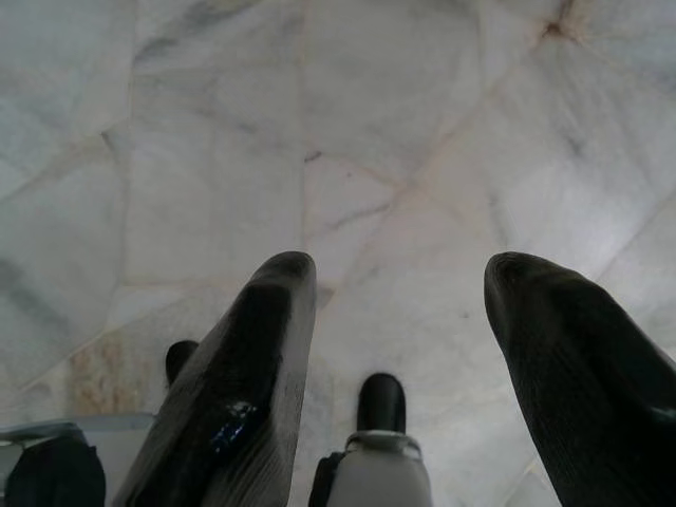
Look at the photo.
what depth is the point at (64, 381) at
[m]
~0.703 m

What distance separates the point at (80, 371) from the camera, in m?
~0.702 m

At what distance from the camera does the point at (216, 200) appear, in m?
~0.723 m

